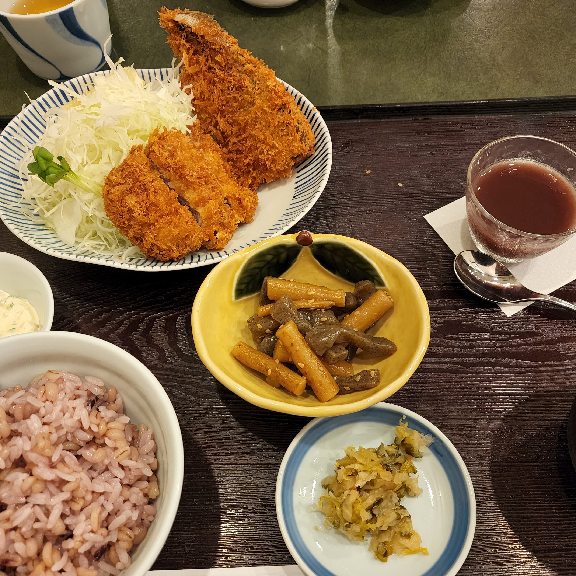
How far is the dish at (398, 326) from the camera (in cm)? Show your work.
Edges: (191, 324), (430, 324)
Real span ≈ 12.5 cm
Apparent span = 430 - 191 = 239 px
Focal length ≈ 560 px
Distance = focal length * real span / apparent span = 560 * 12.5 / 239 = 29.3 cm
